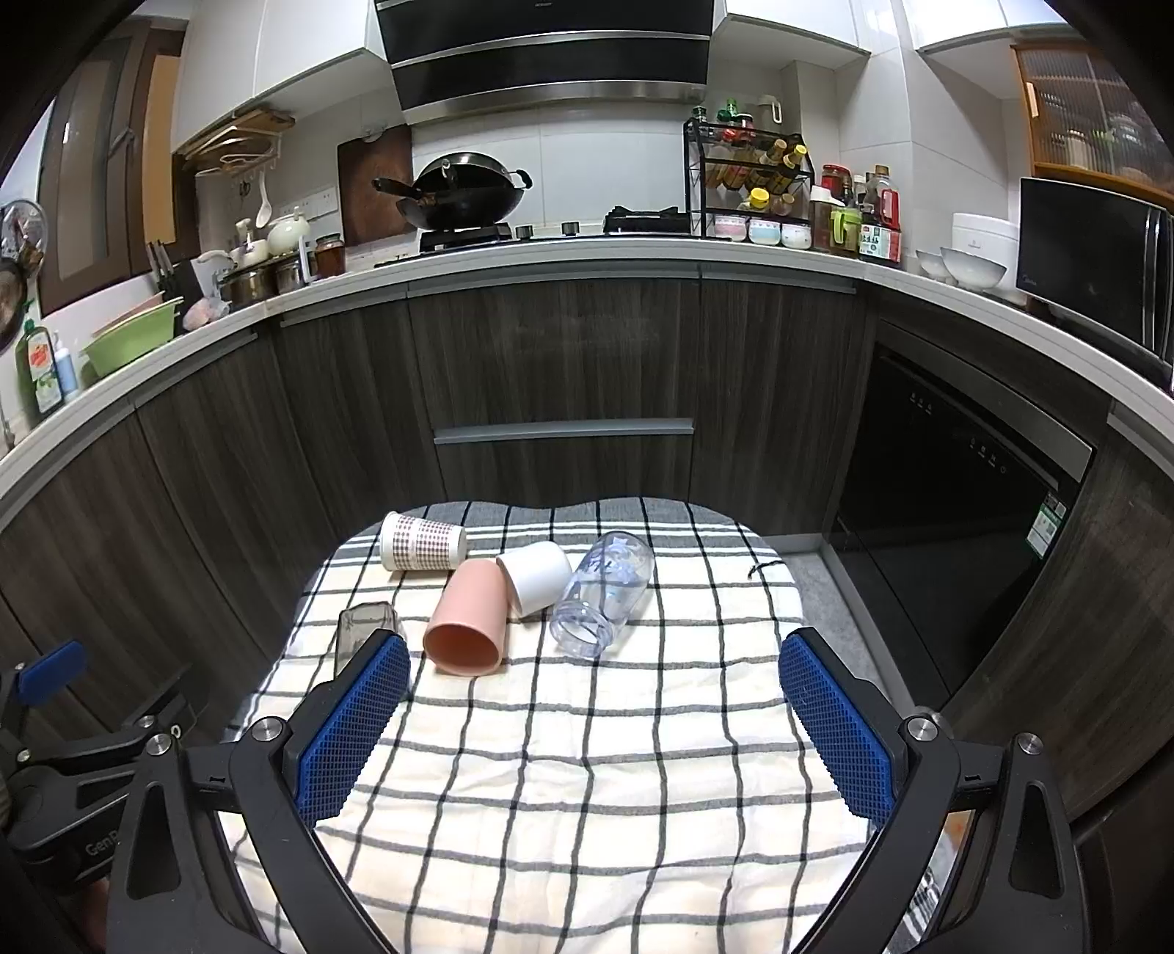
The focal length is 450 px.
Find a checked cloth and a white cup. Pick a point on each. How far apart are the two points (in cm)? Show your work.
Checked cloth: at (646, 796), depth ~ 29.8 cm
White cup: at (536, 571), depth ~ 44.3 cm
Difference in the image plane ~ 18.9 cm
Depth difference = 44.3 - 29.8 = 14.5 cm
Distance = sqrt(difference in the image plane**2 + depth difference**2) = sqrt(18.9**2 + 14.5**2) = 23.8 cm
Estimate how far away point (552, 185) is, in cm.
114.7
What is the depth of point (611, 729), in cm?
35.4
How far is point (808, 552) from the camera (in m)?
1.223
